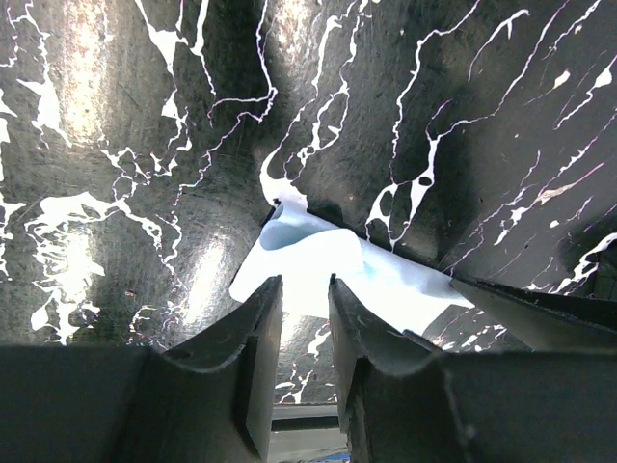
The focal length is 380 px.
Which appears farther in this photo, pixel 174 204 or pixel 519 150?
pixel 519 150

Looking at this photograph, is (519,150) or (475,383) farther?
(519,150)

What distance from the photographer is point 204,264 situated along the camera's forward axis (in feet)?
0.57

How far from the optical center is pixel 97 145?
12.6cm

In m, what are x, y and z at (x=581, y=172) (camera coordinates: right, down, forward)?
(0.138, -0.032, 0.188)

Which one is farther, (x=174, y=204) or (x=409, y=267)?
(x=409, y=267)

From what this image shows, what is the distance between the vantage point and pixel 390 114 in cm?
14.4

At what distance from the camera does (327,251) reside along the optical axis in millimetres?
171

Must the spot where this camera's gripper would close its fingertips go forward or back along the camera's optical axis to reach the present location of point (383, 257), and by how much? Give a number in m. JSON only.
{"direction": "forward", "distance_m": 0.042}

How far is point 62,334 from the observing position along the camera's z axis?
181mm

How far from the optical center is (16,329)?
0.565 feet

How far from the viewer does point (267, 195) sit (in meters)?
0.15

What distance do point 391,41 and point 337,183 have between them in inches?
2.25

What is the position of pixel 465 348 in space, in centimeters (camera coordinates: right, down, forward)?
(11.9, 8.7, 28.7)

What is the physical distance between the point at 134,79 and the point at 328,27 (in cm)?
6.3

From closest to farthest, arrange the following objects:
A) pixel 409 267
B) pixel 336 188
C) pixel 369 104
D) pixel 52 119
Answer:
pixel 52 119
pixel 369 104
pixel 336 188
pixel 409 267

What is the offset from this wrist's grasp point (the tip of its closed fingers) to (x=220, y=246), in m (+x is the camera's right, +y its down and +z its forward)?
(-0.038, -0.014, 0.018)

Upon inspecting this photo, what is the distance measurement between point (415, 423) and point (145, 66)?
12.0 centimetres

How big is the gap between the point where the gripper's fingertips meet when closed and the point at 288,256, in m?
0.02

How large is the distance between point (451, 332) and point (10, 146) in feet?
0.87

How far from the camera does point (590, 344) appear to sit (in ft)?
0.49

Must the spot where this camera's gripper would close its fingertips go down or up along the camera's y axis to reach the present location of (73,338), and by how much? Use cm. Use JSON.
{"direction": "down", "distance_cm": 3.2}

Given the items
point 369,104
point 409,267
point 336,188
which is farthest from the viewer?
point 409,267

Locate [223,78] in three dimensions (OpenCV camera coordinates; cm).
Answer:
(-2.8, -5.1, 12.2)

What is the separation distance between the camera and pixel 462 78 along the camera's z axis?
141 millimetres

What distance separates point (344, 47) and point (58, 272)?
0.475 feet

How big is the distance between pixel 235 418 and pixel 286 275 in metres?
0.12
